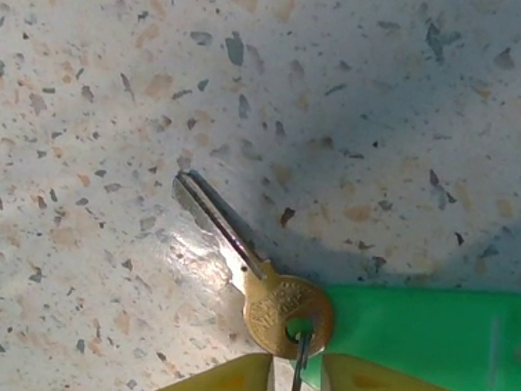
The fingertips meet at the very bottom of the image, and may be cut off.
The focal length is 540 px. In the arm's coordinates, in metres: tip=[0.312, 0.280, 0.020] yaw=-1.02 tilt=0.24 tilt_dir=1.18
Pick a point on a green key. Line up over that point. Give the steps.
Green key: at (426, 344)
Spot straight below the gripper: (301, 364)
Gap right in the image ≈ 0.022 m
Gap up in the image ≈ 0.005 m
Image right, in the arm's axes = (cos(yaw), sin(yaw)) = (cos(-1.02), sin(-1.02)) = (0.523, -0.852)
Image up, in the arm's axes = (-sin(yaw), cos(yaw)) = (0.852, 0.523)
Move = gap right × image right + gap up × image up = 0.022 × (0.523, -0.852) + 0.005 × (0.852, 0.523) = (0.016, -0.016) m
Goal = tip + move = (0.312, 0.280) + (0.016, -0.016) = (0.328, 0.264) m
Length of the move = √(0.016² + (-0.016)²) = 0.023 m
Lined up already (within 0.02 m)? 0.023 ≥ 0.02, so no
